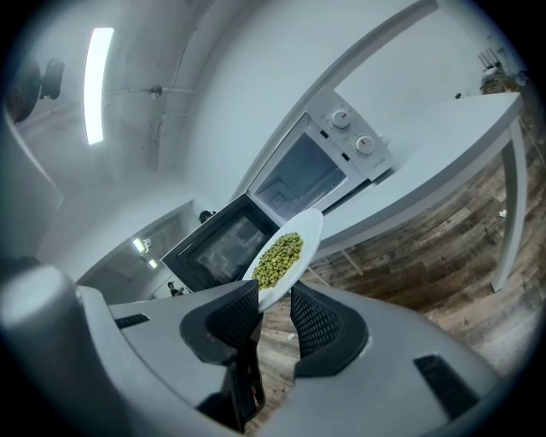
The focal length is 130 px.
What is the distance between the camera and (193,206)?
2.430 meters

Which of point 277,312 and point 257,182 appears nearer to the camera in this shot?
point 257,182

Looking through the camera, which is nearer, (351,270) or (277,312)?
(351,270)

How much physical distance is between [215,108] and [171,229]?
346.4cm

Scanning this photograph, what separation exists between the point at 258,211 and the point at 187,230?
361.6 centimetres

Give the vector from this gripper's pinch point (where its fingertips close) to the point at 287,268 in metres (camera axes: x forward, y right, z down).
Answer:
(0.011, 0.021, -0.003)

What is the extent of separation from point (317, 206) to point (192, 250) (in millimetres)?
390

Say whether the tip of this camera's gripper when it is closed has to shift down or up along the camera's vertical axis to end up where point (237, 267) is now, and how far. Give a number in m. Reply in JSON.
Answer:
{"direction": "down", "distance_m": 0.099}

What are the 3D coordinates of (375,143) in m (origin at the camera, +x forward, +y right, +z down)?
(0.218, 0.228, -0.160)

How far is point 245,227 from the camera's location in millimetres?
434

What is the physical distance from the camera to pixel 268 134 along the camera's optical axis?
1.389 m

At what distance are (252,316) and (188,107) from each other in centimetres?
273.7

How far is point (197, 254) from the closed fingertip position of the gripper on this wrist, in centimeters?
28.7

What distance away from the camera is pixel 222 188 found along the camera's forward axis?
7.034ft

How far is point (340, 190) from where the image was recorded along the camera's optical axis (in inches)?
13.44

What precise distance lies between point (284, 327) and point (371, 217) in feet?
4.207

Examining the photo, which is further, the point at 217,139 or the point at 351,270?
the point at 217,139

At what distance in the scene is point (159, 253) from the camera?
3.248 meters

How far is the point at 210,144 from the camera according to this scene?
1.761m

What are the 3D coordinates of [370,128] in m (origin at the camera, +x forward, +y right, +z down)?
(0.207, 0.212, -0.191)

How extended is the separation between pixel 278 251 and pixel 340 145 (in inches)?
11.30

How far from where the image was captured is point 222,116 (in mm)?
1443

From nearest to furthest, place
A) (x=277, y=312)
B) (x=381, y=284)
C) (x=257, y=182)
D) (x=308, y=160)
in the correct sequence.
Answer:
(x=308, y=160)
(x=257, y=182)
(x=381, y=284)
(x=277, y=312)

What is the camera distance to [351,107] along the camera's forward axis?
20.2 centimetres

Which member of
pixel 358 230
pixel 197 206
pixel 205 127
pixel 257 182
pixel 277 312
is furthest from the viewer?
pixel 197 206

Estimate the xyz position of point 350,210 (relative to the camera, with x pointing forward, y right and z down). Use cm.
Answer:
(29.7, 19.6, -1.5)

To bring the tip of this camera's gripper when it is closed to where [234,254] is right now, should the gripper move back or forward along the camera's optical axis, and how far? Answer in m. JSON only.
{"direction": "forward", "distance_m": 0.266}
